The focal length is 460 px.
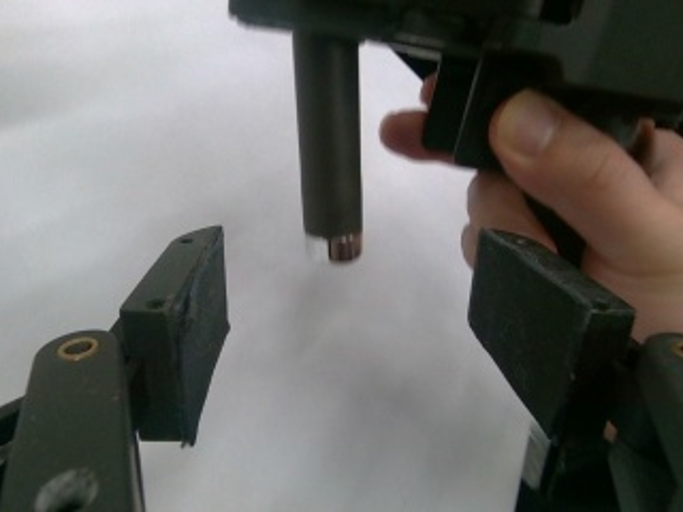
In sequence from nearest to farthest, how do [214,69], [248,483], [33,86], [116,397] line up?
[116,397] → [248,483] → [33,86] → [214,69]

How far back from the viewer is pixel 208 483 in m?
0.153

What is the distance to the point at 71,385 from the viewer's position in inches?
2.32

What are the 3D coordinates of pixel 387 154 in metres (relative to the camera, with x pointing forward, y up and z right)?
(0.329, 0.071, 0.031)

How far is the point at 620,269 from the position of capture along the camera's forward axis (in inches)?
5.55

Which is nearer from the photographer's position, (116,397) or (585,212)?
(116,397)

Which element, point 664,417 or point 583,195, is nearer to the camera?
point 664,417

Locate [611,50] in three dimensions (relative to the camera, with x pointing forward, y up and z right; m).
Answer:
(0.099, 0.042, 0.055)

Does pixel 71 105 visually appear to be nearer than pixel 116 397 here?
No

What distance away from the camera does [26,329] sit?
142 mm

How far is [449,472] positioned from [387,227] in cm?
13.8

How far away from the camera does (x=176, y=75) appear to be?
24.5 cm

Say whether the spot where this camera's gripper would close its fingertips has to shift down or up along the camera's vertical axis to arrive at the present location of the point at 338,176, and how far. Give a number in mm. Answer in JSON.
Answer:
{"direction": "up", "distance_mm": 26}

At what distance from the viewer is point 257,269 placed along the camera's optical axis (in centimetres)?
21.2

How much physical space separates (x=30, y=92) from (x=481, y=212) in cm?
18.9

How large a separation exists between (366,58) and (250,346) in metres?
0.285

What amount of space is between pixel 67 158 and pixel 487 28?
0.539ft

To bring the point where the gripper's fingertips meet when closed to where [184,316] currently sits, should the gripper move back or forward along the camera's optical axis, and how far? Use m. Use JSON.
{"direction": "back", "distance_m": 0.037}

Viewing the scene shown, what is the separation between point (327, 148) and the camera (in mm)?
134

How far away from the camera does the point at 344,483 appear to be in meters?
0.184

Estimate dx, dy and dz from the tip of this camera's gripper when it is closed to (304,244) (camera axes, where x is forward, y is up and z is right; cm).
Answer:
(12.6, 0.8, -2.0)

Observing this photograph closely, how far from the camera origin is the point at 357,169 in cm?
14.2

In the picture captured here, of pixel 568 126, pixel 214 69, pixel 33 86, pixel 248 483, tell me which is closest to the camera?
pixel 568 126

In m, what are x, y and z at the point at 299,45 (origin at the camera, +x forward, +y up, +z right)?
(0.127, 0.058, -0.012)

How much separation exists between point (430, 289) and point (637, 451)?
210 millimetres

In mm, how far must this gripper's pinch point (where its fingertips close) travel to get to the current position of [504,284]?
36

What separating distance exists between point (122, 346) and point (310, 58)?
9.2cm
